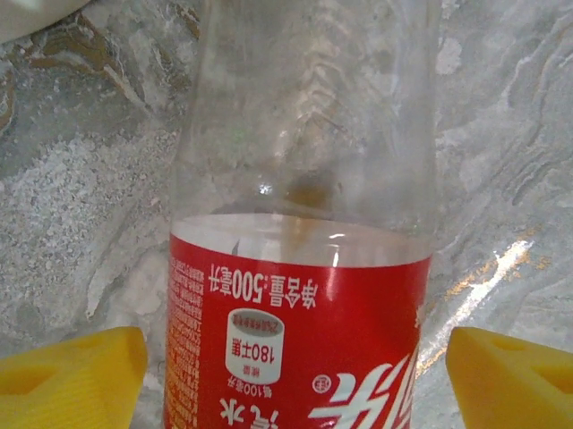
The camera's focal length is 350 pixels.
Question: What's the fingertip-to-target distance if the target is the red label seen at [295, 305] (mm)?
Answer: 40 mm

